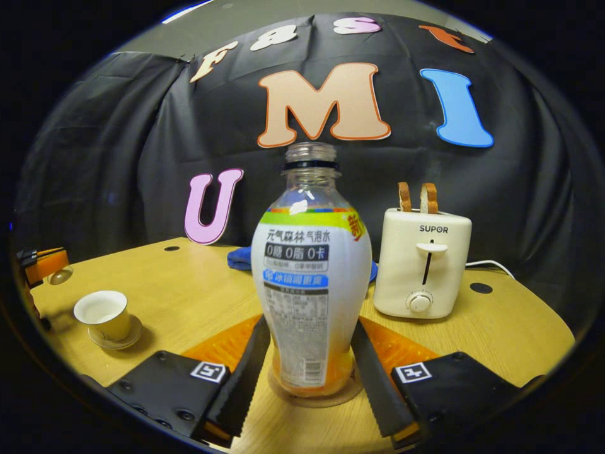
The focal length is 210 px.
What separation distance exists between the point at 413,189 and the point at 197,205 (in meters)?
0.736

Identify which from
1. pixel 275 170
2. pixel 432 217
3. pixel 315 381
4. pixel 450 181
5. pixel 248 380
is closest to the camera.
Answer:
pixel 248 380

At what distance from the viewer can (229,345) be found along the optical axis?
95 millimetres

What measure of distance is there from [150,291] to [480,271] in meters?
0.810

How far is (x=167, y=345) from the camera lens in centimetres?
17.7

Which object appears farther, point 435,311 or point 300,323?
point 435,311

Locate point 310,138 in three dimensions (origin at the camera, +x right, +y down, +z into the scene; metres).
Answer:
(0.020, -0.292, 0.539)

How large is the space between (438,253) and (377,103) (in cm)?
49.3

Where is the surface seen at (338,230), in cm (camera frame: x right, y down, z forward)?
(1.6, 0.2, 8.9)

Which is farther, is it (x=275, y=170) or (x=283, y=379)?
(x=275, y=170)

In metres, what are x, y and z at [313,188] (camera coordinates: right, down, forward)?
(0.005, -0.022, 0.100)

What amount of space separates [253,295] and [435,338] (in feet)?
1.031

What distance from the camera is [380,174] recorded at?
1.596 ft

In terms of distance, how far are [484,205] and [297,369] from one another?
22.29 inches

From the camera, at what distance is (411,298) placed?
0.237 meters

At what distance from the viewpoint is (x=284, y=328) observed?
9.8 centimetres

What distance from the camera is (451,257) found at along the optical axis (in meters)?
0.214

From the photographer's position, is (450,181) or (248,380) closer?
(248,380)

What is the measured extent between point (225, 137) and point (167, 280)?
565mm

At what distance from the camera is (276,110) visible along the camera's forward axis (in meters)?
0.549

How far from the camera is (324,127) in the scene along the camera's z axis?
1.703ft

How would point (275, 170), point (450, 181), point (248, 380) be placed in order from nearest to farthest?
point (248, 380)
point (450, 181)
point (275, 170)

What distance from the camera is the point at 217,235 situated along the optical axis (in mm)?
666
